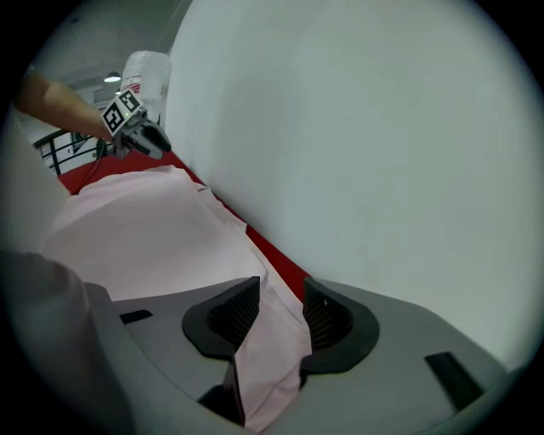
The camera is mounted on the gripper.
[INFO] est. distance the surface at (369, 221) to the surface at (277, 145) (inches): 6
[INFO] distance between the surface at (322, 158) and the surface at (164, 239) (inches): 10
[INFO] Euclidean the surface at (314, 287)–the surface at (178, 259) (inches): 7
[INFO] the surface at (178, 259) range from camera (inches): 6
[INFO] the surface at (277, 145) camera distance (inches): 6
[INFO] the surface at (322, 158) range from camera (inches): 5
